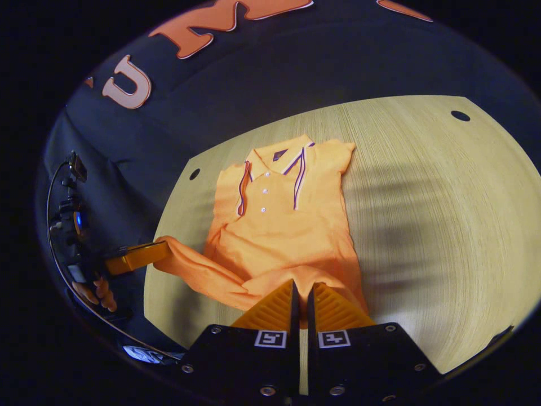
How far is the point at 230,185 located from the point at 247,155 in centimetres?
12.0

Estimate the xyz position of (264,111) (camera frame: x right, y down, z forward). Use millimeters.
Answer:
(-29, -315, 491)

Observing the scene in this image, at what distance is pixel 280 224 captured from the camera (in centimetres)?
28.4

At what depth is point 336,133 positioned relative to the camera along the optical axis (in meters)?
0.354

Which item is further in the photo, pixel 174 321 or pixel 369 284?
pixel 174 321

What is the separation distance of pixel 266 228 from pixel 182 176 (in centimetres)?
55.8

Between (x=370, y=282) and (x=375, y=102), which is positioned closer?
(x=370, y=282)

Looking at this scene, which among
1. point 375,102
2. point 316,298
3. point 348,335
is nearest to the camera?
point 348,335

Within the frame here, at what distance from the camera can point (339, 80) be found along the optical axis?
340mm

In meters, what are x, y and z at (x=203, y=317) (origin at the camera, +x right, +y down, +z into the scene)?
(-0.141, 0.244, 0.266)

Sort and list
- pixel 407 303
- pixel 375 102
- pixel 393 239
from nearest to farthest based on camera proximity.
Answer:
pixel 407 303
pixel 393 239
pixel 375 102

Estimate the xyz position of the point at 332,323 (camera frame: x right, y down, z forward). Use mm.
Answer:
(31, 76, 75)

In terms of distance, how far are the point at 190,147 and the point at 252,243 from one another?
616 millimetres

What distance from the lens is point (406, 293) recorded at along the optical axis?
13.9 centimetres

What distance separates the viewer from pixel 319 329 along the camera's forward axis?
71mm

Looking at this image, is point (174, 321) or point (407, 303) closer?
point (407, 303)

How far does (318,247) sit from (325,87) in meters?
0.449

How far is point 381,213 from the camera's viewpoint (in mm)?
212

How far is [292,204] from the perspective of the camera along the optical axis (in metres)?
0.294

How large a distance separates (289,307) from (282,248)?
0.161 metres

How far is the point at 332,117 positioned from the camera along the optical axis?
0.401 m

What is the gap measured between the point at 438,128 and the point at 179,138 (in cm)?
83.3

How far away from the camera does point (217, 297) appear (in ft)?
0.686
